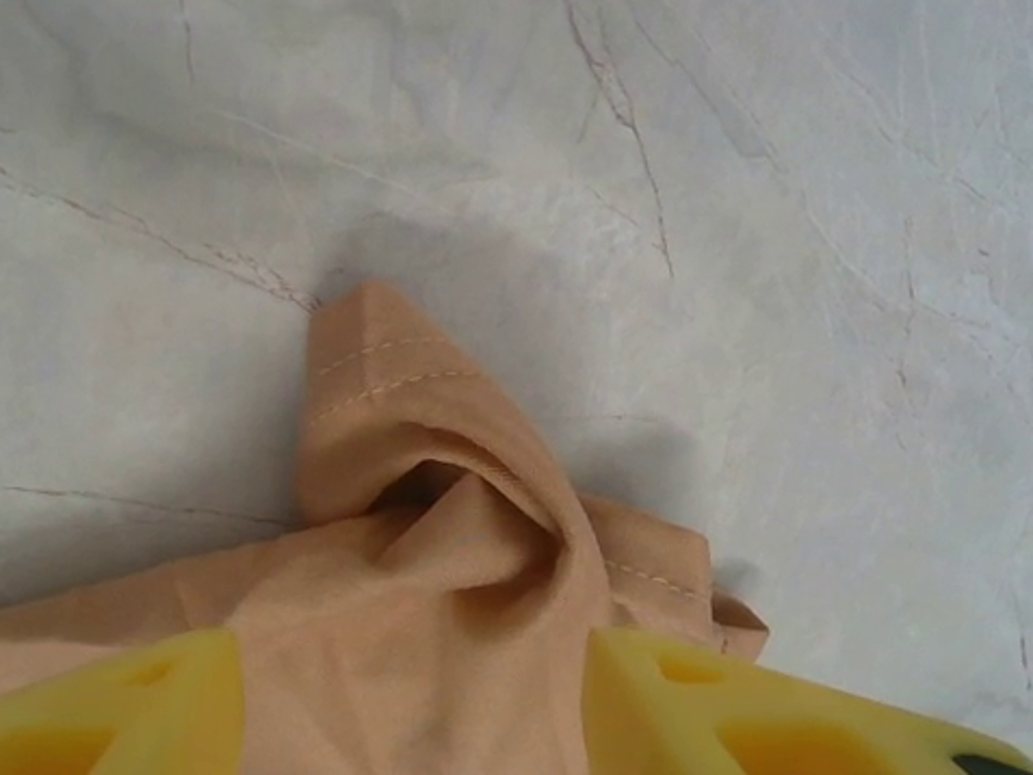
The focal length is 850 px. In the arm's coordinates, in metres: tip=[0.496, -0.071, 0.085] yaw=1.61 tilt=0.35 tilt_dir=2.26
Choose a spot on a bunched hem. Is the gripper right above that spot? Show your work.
Bunched hem: pixel (419, 481)
Where the gripper would land: (322, 494)
Error right in the picture ≈ 0.016 m
Error up in the picture ≈ 0.001 m
Picture right, in the arm's axes = (cos(yaw), sin(yaw)) = (cos(1.61), sin(1.61)) = (-0.039, 0.999)
Picture up, in the arm's axes = (-sin(yaw), cos(yaw)) = (-0.999, -0.039)
Move = error right × picture right + error up × picture up = 0.016 × (-0.039, 0.999) + 0.001 × (-0.999, -0.039) = (-0.002, 0.016) m
New position = tip + move = (0.496, -0.071) + (-0.002, 0.016) = (0.494, -0.055) m
Distance to move = √((-0.002)² + 0.016²) = 0.016 m
Lined up (within 0.02 m)? 0.016 < 0.02, so yes
